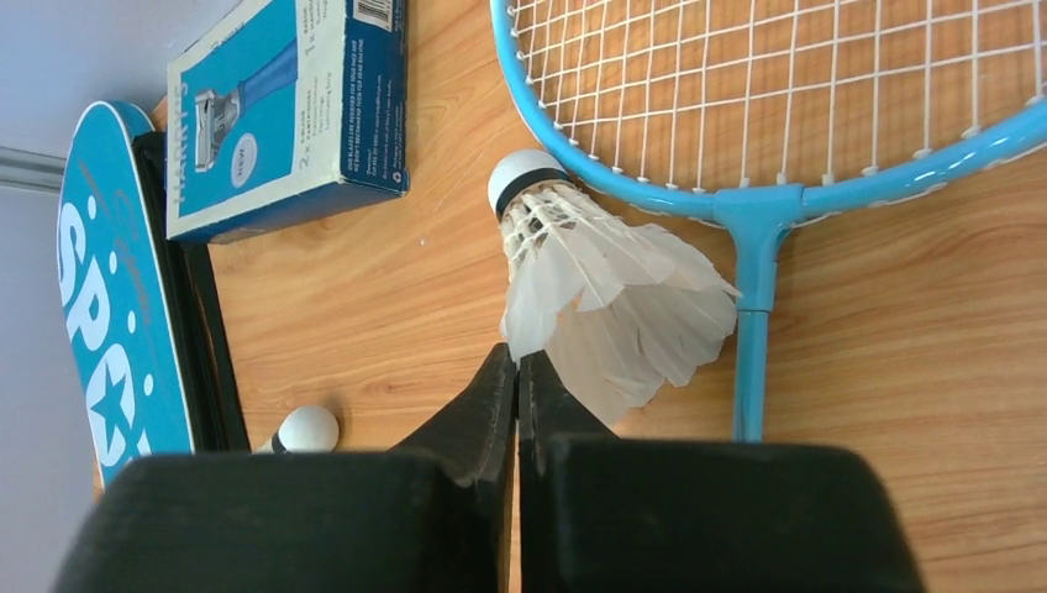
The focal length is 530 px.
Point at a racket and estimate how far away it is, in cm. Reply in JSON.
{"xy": [756, 218], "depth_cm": 13.0}
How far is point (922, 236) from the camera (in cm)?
11.9
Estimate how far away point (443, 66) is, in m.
0.221
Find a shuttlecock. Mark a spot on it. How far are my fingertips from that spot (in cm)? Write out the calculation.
Where the fingertips would meet: pixel (496, 357), depth ≈ 14.9 cm
Shuttlecock: pixel (592, 279), depth ≈ 12.0 cm
Forward = object depth - fingertip depth = 12.0 - 14.9 = -2.9 cm
Right of the fingertips ≈ 2.3 cm
Down from the fingertips ≈ -2.1 cm
Total distance = √(forward² + right² + down²) = √((-2.9)² + 2.3² + (-2.1)²) = 4.3 cm
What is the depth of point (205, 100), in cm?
30.2
